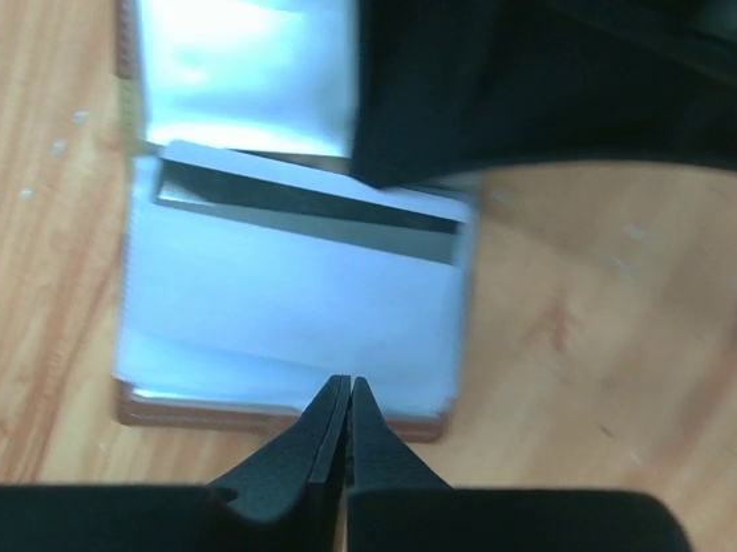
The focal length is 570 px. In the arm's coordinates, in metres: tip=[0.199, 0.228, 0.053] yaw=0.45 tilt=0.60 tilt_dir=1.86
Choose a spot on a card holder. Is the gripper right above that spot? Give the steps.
Card holder: at (252, 60)
Where the gripper would land: (342, 356)
Error right in the picture ≈ -0.022 m
Error up in the picture ≈ 0.083 m
Picture right, in the arm's axes = (cos(yaw), sin(yaw)) = (cos(0.45), sin(0.45)) = (0.900, 0.435)
Picture up, in the arm's axes = (-sin(yaw), cos(yaw)) = (-0.435, 0.900)
Move = error right × picture right + error up × picture up = -0.022 × (0.900, 0.435) + 0.083 × (-0.435, 0.900) = (-0.056, 0.065) m
New position = tip + move = (0.199, 0.228) + (-0.056, 0.065) = (0.143, 0.293) m
Distance to move = √((-0.056)² + 0.065²) = 0.086 m
Lined up (within 0.02 m)? 0.086 ≥ 0.02, so no
